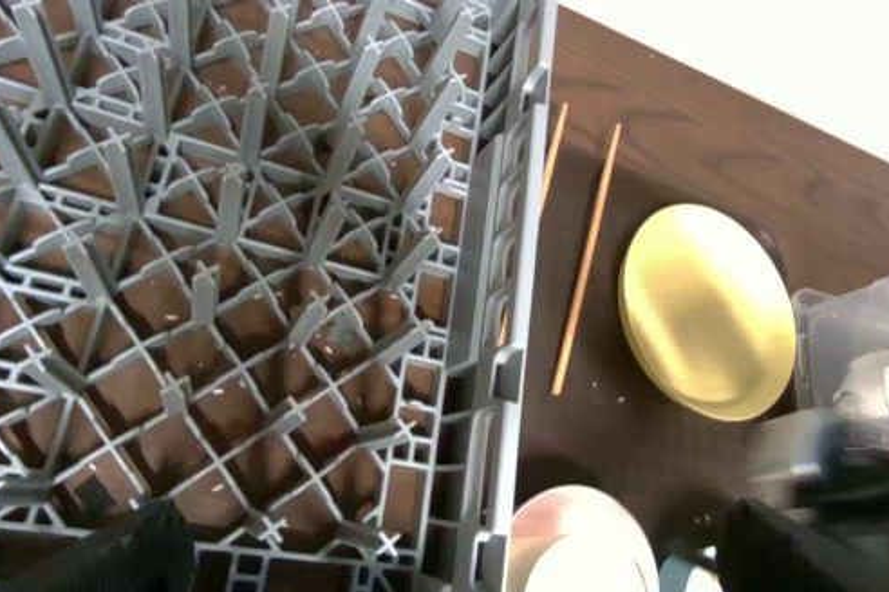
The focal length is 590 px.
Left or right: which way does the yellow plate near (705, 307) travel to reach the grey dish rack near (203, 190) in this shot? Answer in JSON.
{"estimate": "left"}

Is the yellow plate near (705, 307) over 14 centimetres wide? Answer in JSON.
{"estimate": true}

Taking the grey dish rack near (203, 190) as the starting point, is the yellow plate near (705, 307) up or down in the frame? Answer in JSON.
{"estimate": "down"}

